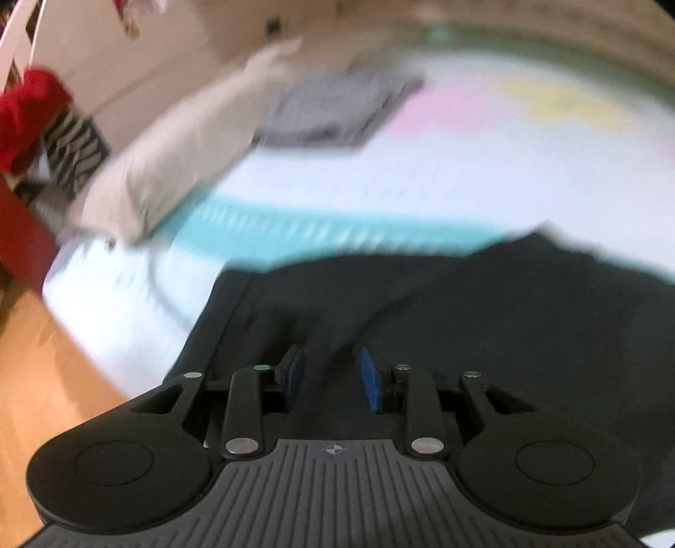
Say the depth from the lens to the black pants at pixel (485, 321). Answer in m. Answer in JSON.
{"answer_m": 0.20}

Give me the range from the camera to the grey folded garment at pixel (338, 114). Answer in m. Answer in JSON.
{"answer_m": 0.44}

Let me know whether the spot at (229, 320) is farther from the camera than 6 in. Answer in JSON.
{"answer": true}

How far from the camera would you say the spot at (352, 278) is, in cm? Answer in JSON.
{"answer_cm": 23}

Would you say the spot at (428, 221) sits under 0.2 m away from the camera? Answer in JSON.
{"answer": false}

